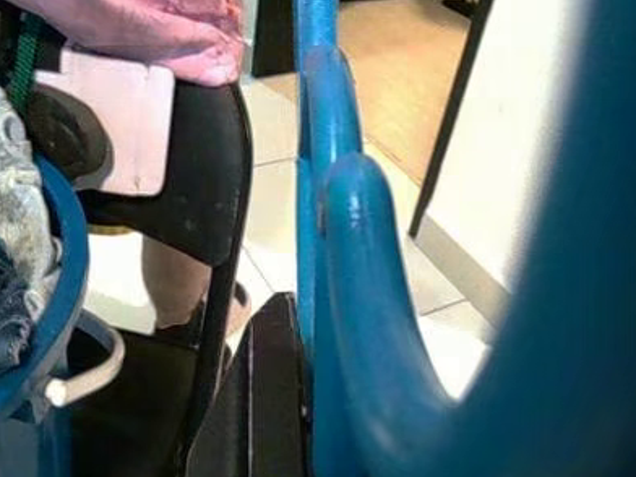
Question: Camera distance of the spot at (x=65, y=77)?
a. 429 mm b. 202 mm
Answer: a

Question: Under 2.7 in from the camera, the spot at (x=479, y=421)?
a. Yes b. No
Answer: a

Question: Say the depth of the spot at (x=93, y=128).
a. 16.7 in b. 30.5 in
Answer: a

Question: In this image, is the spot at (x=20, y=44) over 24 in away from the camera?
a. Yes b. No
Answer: b

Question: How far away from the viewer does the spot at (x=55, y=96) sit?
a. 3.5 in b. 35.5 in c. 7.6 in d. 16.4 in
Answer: d

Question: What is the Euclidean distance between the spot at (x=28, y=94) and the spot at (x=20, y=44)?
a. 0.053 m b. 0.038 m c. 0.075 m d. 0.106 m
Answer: b

